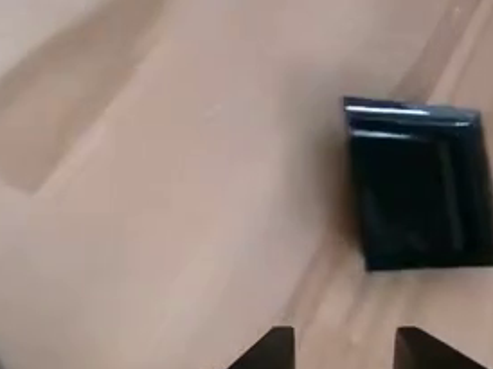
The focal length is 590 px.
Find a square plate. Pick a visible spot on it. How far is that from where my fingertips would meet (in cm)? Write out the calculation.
Where the fingertips would meet: at (353, 350), depth ≈ 10.9 cm
Square plate: at (425, 180), depth ≈ 21.9 cm
Forward = object depth − fingertip depth = 21.9 − 10.9 = 11.0 cm
Right of the fingertips ≈ 3.8 cm
Down from the fingertips ≈ -4.5 cm
Distance = √(forward² + right² + down²) = √(11.0² + 3.8² + (-4.5)²) = 12.5 cm
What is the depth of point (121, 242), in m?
0.178
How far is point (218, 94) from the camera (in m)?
0.202
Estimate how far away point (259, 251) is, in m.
0.195
